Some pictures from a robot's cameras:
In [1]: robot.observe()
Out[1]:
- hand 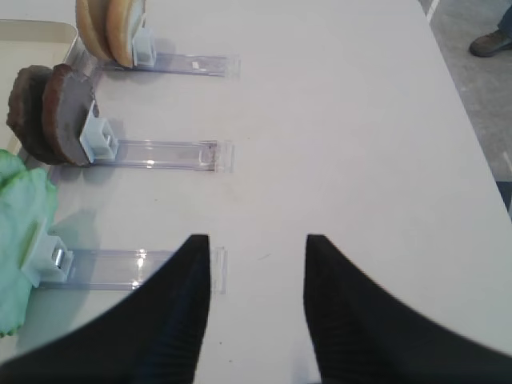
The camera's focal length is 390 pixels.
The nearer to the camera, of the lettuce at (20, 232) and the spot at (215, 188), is the lettuce at (20, 232).
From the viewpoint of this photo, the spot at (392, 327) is 6.9cm away.
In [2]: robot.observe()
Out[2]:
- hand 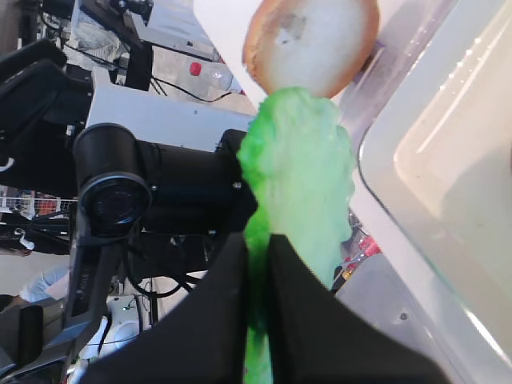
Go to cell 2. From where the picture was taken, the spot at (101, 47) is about 262.2cm away.
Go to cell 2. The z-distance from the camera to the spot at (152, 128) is 92.4cm.
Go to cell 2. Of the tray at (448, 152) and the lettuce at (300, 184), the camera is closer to the lettuce.
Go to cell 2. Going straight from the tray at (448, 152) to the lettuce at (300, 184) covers 15.2cm.
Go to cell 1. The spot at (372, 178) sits 40.2cm from the camera.
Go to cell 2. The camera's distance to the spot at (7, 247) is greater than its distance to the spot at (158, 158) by 225.9cm.
